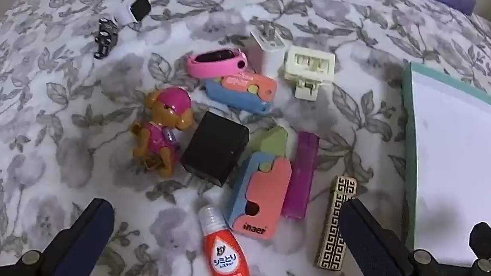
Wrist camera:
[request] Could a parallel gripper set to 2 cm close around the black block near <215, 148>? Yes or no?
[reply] no
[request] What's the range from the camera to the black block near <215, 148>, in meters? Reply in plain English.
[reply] The range from the camera to the black block near <215, 148> is 0.214 m.
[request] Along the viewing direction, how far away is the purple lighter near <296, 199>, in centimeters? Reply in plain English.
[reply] The purple lighter near <296, 199> appears at a camera distance of 20.6 cm.
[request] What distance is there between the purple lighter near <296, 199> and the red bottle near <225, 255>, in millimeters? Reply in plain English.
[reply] The Euclidean distance from the purple lighter near <296, 199> to the red bottle near <225, 255> measures 74 mm.
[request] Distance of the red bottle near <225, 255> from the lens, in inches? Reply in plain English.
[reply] Measured from the camera, the red bottle near <225, 255> is 7.0 in away.
